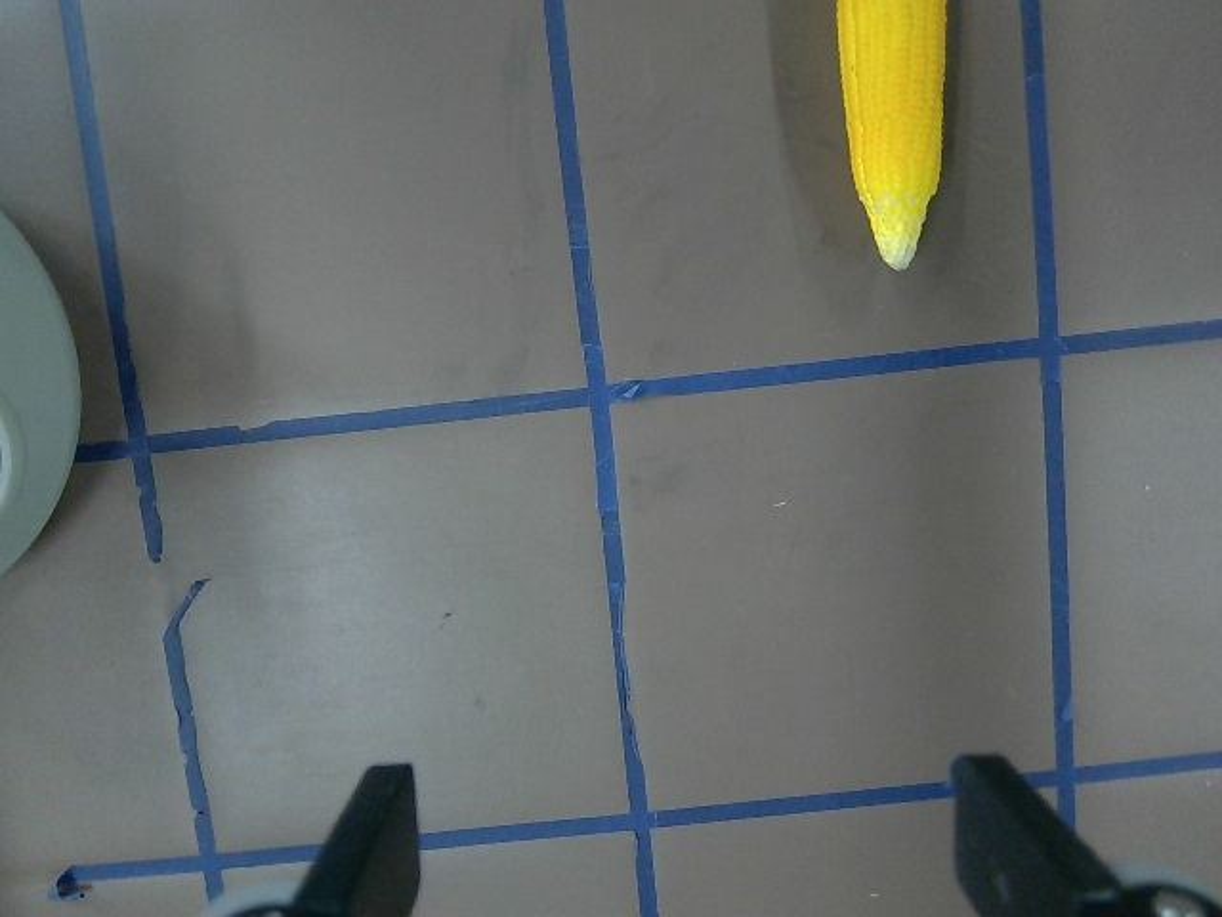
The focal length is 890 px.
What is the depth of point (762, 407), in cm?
46.4
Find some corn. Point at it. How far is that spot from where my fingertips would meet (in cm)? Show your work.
Where the fingertips would meet: at (680, 780), depth ≈ 16.0 cm
Corn: at (892, 39), depth ≈ 39.9 cm
Ahead = object depth − fingertip depth = 39.9 − 16.0 = 23.9 cm
Right of the fingertips ≈ 11.4 cm
Down from the fingertips ≈ -24.8 cm
Distance = √(ahead² + right² + down²) = √(23.9² + 11.4² + (-24.8)²) = 36.3 cm
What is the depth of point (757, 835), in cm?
49.9
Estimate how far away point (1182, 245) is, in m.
0.453
